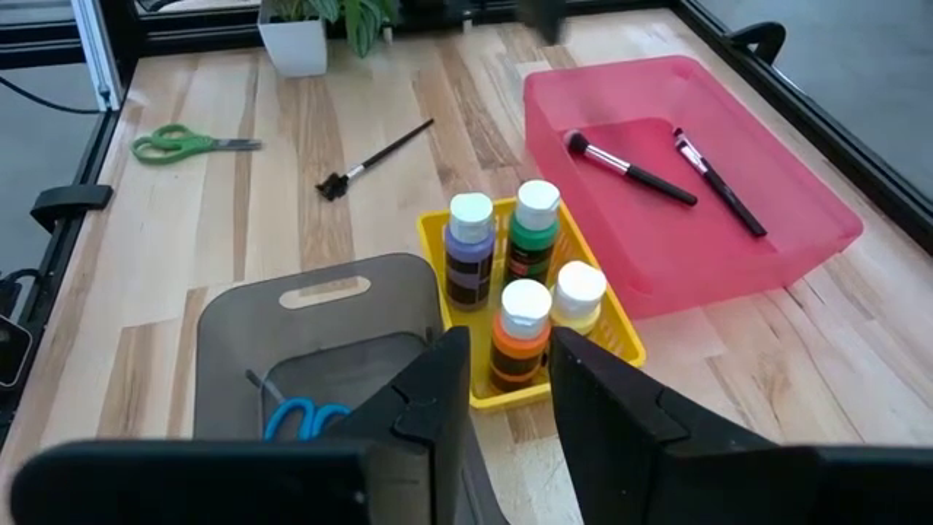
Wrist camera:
To wedge a folded napkin into the gap between the white cap at [526, 296] and the thin dark-handled paintbrush at [331, 188], which side of the white cap at [526, 296] should it go against, from the camera's view: right or left? Left
Swinging the camera left or right: which one points it more at the handle at [652, 181]? Right
If a tracker's offset is estimated x minus true x (rightward positive), and it put the estimate on the white cap at [526, 296] when the truth was the thin dark-handled paintbrush at [331, 188], is the offset positive or negative? Positive
